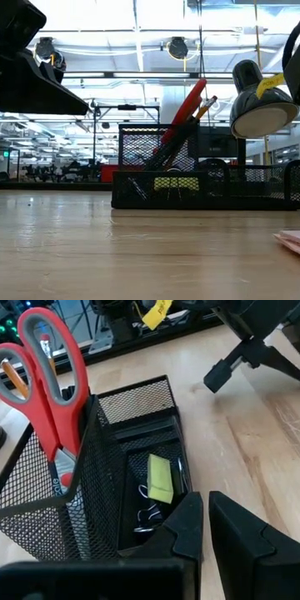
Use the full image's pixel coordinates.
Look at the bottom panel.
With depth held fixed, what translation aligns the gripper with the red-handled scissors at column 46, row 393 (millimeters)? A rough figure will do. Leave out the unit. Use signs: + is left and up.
+99, +31

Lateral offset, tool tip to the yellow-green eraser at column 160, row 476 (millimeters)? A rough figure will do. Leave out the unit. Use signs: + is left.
+24

